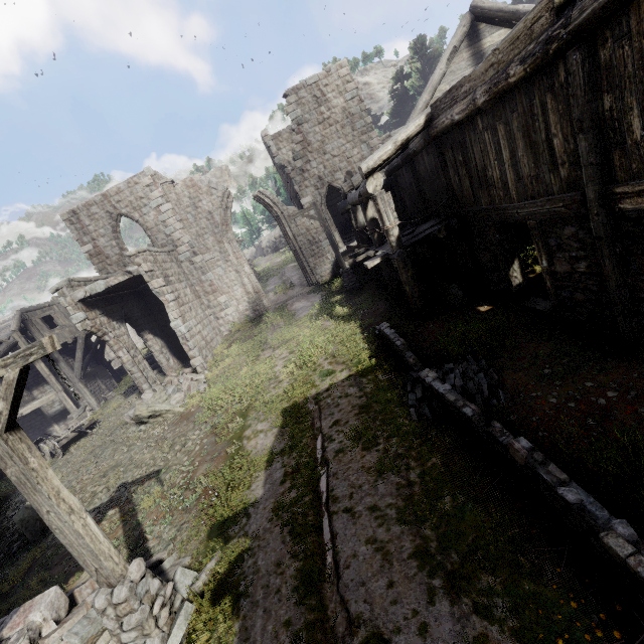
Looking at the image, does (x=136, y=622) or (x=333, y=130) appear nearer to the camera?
(x=136, y=622)

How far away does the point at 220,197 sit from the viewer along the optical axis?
1950 centimetres

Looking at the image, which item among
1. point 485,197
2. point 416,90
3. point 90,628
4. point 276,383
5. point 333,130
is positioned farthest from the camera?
point 416,90

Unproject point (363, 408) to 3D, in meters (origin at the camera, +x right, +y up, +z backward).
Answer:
(0.98, -2.02, -7.55)

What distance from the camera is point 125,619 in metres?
4.57

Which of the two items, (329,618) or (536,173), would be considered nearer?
(329,618)

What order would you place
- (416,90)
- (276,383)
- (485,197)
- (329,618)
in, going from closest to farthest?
1. (329,618)
2. (485,197)
3. (276,383)
4. (416,90)

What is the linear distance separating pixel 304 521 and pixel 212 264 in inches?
697

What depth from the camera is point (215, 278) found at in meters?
20.4

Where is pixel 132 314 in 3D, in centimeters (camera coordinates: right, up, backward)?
(-1070, 43, -1816)

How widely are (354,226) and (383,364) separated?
933 cm

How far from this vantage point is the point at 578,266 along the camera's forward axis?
616 centimetres

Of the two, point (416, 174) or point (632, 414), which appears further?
point (416, 174)

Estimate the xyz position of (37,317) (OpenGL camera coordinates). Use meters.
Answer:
(-19.28, 0.31, -21.84)

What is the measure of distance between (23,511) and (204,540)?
7584 mm

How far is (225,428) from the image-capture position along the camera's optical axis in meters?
9.74

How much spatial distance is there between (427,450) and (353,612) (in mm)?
2555

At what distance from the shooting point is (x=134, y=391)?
20984 mm

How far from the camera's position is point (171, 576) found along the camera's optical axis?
5688mm

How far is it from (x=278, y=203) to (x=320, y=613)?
19692mm

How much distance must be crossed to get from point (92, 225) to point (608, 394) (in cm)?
2388

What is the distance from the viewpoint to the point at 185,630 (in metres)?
4.87

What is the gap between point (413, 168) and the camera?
37.3ft
